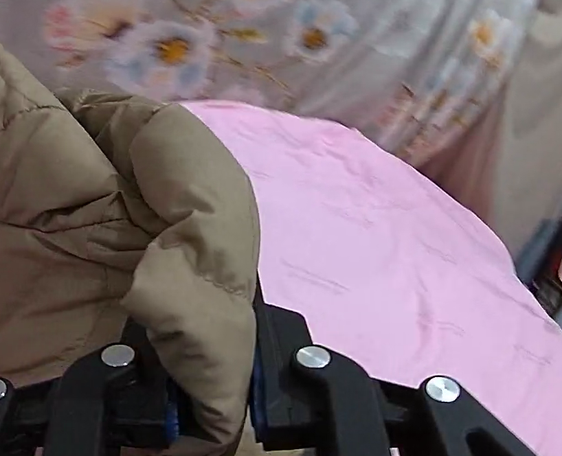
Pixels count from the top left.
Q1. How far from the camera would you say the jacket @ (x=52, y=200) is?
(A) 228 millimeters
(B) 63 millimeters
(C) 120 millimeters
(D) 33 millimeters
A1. C

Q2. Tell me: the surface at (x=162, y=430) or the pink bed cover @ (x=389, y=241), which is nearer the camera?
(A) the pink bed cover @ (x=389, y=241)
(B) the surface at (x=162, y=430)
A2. B

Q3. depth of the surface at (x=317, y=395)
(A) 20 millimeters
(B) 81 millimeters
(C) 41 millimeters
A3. B

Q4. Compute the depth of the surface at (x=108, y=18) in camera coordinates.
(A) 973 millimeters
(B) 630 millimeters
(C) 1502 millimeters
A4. B

